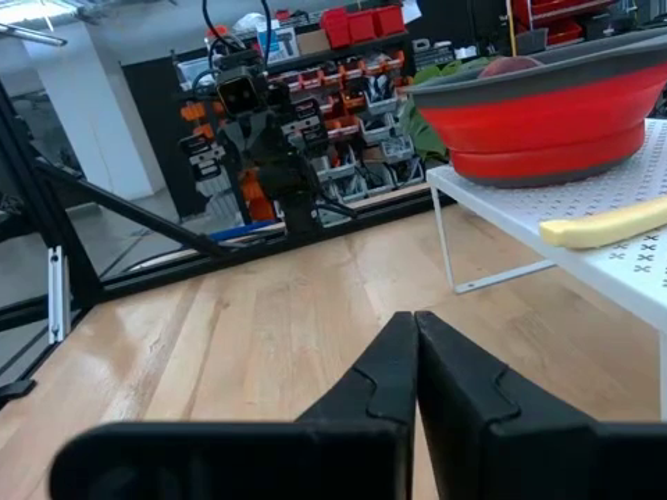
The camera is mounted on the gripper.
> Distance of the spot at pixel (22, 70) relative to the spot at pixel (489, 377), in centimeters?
about 585.5 centimeters
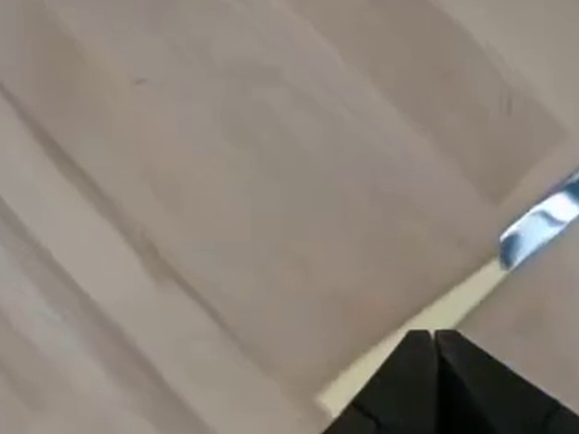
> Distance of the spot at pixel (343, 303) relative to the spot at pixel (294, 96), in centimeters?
about 10.6 centimeters
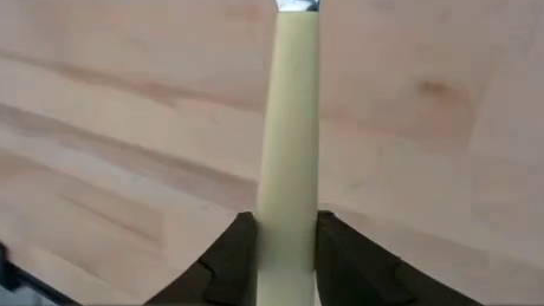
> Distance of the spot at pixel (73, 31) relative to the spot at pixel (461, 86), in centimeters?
about 25.5 centimeters
